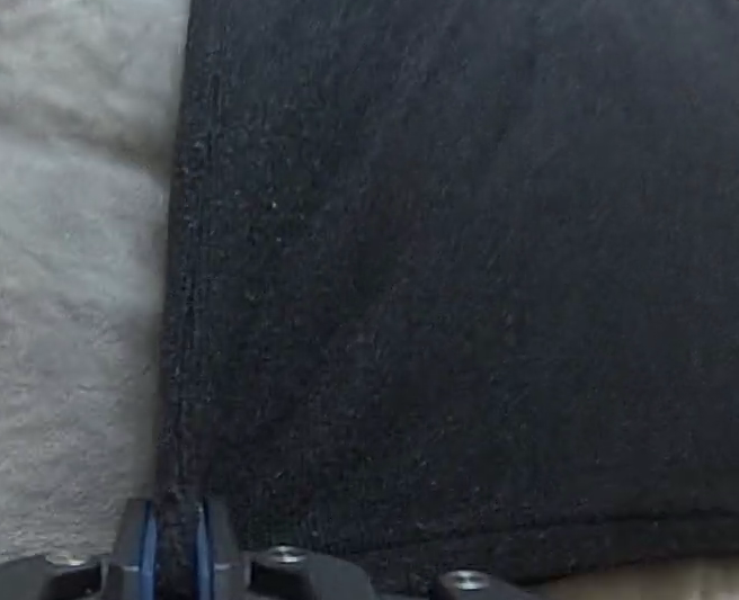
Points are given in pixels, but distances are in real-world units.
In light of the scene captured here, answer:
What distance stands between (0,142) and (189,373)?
0.074 meters

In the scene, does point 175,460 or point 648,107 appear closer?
point 175,460

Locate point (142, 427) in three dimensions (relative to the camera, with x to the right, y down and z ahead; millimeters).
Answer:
(-46, 26, 167)

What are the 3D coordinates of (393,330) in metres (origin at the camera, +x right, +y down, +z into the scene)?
(0.006, 0.007, 0.203)

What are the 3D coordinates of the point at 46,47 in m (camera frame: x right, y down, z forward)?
(-0.084, -0.069, 0.207)

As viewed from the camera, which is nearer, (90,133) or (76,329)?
(76,329)

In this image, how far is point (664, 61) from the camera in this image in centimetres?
38.8

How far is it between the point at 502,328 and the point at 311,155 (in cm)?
7.1

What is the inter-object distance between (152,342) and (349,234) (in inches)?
2.43

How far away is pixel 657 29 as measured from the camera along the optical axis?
0.410m

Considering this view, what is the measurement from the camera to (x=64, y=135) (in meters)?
0.195

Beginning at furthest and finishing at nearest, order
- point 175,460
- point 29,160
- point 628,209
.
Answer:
point 628,209 → point 29,160 → point 175,460

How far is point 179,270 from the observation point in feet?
0.613

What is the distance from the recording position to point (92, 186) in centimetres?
19.2

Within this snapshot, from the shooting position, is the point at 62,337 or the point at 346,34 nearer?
the point at 62,337

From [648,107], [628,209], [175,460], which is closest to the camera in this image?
[175,460]

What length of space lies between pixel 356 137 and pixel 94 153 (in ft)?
0.259

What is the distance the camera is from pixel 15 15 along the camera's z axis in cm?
20.7

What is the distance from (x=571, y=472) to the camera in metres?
0.212

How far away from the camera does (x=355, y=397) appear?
0.615 feet

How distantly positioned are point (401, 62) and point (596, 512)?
0.506 feet

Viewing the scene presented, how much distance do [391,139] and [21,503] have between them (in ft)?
0.502

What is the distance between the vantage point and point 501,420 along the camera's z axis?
0.207 metres
